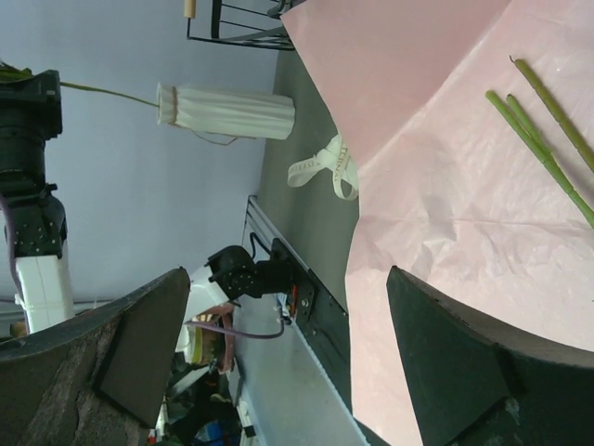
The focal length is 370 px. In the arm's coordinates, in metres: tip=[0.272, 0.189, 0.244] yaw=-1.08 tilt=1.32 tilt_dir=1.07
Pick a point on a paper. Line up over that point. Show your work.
Paper: at (462, 209)
Going straight down, the gripper lands at: (587, 266)
Gap right in the picture ~ -0.100 m
Gap up in the picture ~ 0.050 m
Picture right, in the arm's axes = (cos(yaw), sin(yaw)) = (cos(-1.08), sin(-1.08)) = (0.471, -0.882)
Picture up, in the arm's axes = (-sin(yaw), cos(yaw)) = (0.882, 0.471)
Move = gap right * picture right + gap up * picture up = -0.100 * (0.471, -0.882) + 0.050 * (0.882, 0.471) = (-0.003, 0.112) m
Target = tip + move = (0.272, 0.189) + (-0.003, 0.112) = (0.269, 0.301) m
Length of the move = sqrt((-0.003)**2 + 0.112**2) = 0.112 m
Lined up before the move (within 0.02 m)? 0.112 >= 0.02, so no
